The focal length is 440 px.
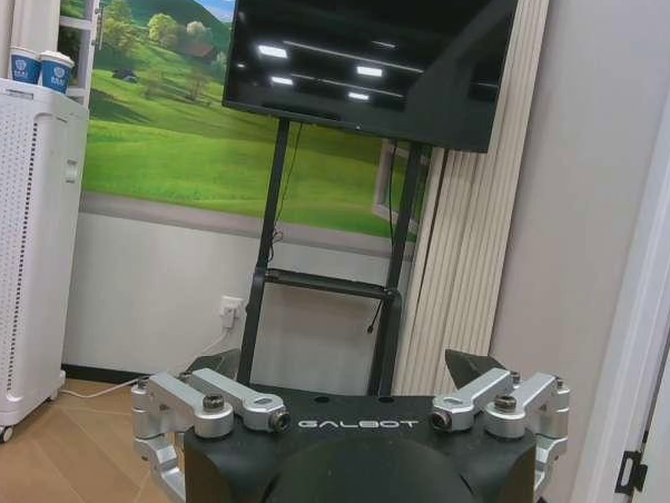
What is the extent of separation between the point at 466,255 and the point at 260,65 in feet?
3.465

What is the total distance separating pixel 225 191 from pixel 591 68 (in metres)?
1.398

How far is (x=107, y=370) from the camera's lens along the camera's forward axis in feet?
5.806

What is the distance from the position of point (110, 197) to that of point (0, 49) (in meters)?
0.598

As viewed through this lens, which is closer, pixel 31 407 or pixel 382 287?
pixel 31 407

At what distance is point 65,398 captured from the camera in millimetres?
1585

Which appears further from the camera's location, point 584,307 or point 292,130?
point 292,130

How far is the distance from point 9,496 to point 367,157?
1591 millimetres

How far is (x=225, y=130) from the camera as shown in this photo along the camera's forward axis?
173.2 centimetres

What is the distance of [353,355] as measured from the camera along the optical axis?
6.252 ft

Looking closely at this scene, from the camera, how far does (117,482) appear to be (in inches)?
47.23

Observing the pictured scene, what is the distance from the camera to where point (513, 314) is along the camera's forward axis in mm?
1726

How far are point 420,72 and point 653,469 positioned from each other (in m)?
1.404

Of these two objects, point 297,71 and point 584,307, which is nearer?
point 584,307

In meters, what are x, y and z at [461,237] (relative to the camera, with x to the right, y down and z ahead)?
(0.503, -0.055, 1.759)

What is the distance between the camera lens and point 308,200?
1808 millimetres

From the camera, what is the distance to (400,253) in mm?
1732

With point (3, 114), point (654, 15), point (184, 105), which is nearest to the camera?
point (3, 114)

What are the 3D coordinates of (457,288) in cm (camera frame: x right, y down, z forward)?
(49.5, 15.2, 177.4)

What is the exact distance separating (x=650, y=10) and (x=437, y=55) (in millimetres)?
614

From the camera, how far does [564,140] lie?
159.1 cm

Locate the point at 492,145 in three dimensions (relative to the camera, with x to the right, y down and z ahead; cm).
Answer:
(62.0, -41.9, 174.1)

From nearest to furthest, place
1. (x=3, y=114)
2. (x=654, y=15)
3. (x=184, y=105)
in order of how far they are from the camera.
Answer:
(x=3, y=114), (x=654, y=15), (x=184, y=105)
